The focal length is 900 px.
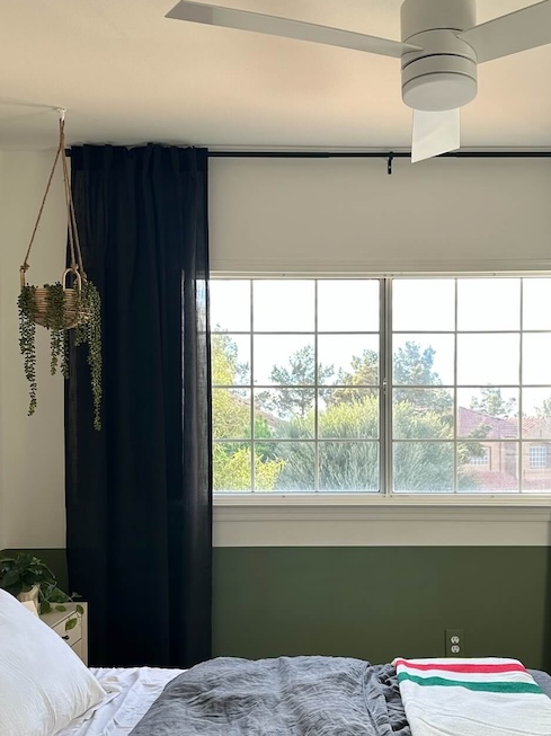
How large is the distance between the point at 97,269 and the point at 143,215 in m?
0.32

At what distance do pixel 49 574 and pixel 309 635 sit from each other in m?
1.21

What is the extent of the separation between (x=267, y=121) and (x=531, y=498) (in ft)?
6.74

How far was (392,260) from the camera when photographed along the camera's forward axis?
4.22 m

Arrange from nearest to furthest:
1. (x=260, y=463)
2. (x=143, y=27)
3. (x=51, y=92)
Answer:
(x=143, y=27), (x=51, y=92), (x=260, y=463)

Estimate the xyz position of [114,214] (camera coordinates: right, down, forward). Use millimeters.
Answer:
(-718, -680, 4172)

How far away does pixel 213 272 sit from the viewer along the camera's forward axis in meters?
4.28

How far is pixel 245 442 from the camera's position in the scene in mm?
4293

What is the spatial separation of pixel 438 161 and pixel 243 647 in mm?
2431

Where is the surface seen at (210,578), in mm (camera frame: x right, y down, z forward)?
(-298, 958, 4036)

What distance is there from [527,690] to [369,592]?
165cm

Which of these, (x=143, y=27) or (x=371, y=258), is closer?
(x=143, y=27)

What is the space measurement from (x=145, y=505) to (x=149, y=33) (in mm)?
1954

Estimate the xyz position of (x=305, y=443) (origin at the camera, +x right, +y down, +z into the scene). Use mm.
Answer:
(146, 363, 4277)

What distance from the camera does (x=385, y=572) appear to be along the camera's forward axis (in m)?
4.08

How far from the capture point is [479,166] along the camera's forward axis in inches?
166

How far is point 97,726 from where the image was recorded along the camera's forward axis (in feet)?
7.74

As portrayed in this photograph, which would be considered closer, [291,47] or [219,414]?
[291,47]

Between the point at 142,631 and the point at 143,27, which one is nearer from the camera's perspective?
the point at 143,27

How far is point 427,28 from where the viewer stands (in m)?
2.42

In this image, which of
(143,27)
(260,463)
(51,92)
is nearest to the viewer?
(143,27)

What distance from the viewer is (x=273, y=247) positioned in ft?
14.0

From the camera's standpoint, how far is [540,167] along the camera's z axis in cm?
421
